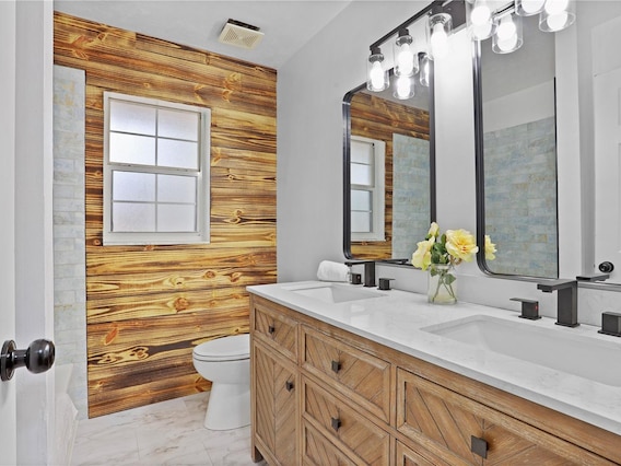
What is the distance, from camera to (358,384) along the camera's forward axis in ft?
3.80

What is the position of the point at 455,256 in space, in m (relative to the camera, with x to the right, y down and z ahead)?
(0.54, 0.09, 1.41)

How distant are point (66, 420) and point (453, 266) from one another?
2.12m

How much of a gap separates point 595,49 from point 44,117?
1.46 metres

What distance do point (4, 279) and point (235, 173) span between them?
2.39m

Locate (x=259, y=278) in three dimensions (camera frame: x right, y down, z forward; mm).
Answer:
(-395, 356, 3032)

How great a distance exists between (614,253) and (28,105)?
1.46 m

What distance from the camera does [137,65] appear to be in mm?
2618

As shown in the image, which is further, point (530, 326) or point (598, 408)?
point (530, 326)

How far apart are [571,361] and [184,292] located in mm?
2349

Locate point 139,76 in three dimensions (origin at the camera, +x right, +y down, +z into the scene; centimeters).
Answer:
(-114, -105, 262)

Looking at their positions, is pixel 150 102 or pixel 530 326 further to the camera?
pixel 150 102

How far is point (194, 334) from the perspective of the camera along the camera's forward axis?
277cm

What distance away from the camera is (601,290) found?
1108mm

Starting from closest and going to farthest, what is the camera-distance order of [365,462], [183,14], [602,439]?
[602,439], [365,462], [183,14]

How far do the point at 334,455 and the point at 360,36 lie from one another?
2.06 meters

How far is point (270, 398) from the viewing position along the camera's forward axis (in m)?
1.75

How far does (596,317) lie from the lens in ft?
3.65

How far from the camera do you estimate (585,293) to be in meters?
1.14

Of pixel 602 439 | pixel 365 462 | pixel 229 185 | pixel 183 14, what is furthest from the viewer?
pixel 229 185

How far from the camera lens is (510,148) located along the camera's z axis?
4.56 feet

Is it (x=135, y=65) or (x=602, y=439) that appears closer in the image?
(x=602, y=439)

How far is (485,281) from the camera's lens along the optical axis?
4.77 ft
